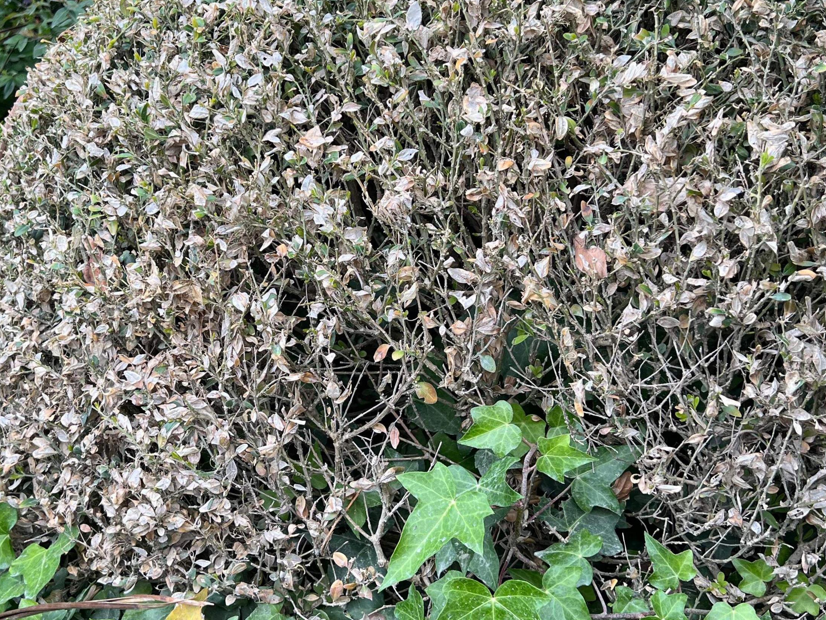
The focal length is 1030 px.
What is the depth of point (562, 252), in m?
0.621
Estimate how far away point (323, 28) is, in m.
0.672
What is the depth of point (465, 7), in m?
0.654
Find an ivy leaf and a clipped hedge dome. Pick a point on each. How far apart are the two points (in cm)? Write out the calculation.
Ivy leaf: at (439, 518), depth ≈ 58.6 cm
Clipped hedge dome: at (481, 210), depth ≈ 64.4 cm
Gap in the image plane ≈ 17.9 cm
Depth gap = 64.4 - 58.6 = 5.8 cm
Distance = √(gap in the image plane² + depth gap²) = √(17.9² + 5.8²) = 18.8 cm
